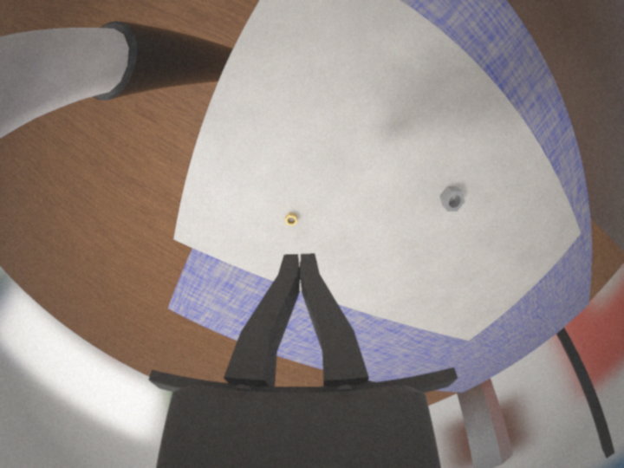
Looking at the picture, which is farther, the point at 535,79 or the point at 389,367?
the point at 389,367

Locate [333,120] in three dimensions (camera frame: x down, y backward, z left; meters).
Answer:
(-0.107, -0.212, -0.020)

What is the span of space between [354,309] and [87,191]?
1.63 m

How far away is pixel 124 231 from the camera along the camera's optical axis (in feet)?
3.98

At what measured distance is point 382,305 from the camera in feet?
1.21

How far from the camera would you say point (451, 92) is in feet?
0.61

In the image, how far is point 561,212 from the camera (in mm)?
259

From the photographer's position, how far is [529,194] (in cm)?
24.6

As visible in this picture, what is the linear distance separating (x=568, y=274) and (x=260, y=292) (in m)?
0.71

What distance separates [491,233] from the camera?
0.28 meters

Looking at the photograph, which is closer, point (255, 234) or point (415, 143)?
point (415, 143)

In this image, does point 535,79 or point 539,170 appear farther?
point 539,170

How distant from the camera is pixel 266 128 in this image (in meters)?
0.22

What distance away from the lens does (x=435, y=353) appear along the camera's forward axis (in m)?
0.49

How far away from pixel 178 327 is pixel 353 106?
219.3 cm

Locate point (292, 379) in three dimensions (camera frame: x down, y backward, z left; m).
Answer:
(1.582, -2.340, 0.212)

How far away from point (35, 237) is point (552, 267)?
3311mm
